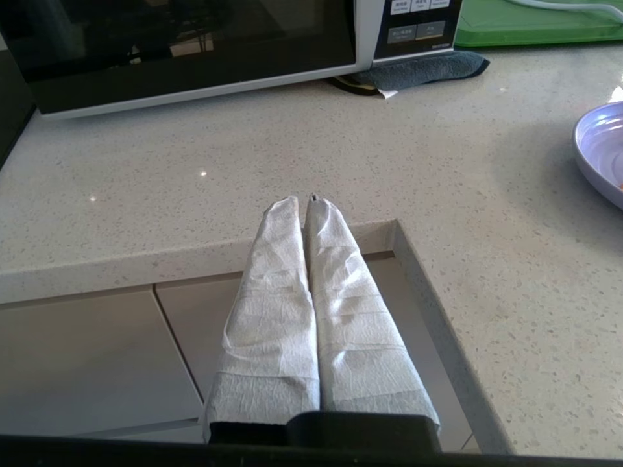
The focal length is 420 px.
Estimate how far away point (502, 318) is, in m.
0.27
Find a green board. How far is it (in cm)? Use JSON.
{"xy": [498, 23], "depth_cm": 55.0}
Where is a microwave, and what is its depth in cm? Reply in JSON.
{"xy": [111, 56], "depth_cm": 42.9}
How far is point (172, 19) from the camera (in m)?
0.41
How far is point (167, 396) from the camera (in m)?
0.51
